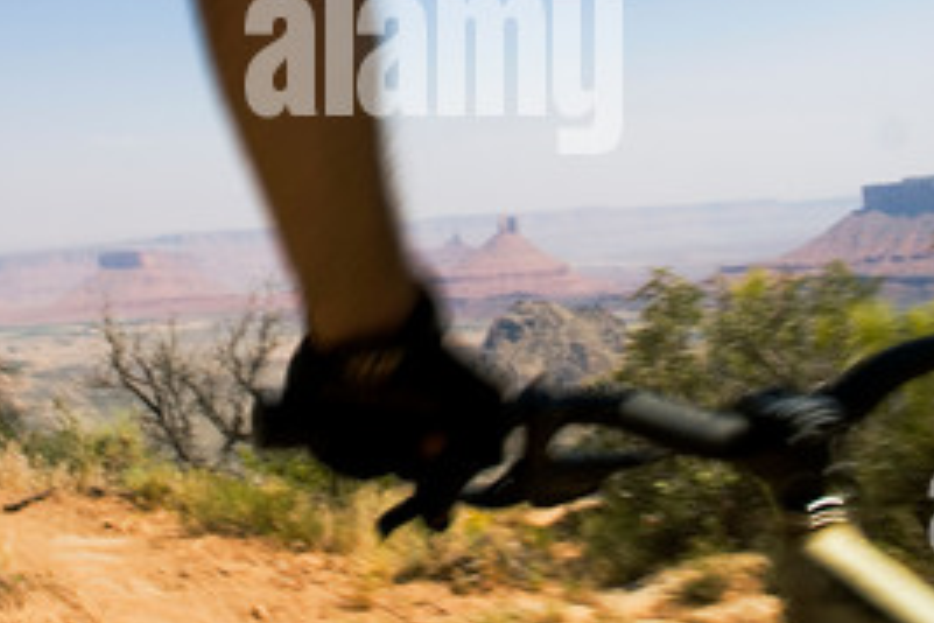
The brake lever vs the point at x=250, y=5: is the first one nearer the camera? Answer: no
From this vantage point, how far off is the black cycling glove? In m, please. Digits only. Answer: 0.577
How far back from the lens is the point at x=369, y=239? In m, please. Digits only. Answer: 0.538
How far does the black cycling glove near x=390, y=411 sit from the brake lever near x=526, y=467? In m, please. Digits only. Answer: 0.154
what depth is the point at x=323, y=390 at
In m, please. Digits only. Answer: 0.571
